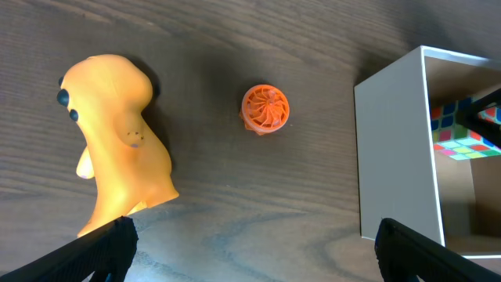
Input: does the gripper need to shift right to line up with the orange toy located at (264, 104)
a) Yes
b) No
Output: a
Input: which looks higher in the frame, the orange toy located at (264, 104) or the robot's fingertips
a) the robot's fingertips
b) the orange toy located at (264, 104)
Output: b
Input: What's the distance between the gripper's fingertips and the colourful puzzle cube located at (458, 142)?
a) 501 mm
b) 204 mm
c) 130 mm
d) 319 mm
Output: d
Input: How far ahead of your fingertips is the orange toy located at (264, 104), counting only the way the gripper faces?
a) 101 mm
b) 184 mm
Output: b
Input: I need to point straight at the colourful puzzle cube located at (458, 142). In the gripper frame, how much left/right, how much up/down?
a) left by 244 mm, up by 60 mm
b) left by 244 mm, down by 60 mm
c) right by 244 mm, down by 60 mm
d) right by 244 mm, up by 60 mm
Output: c
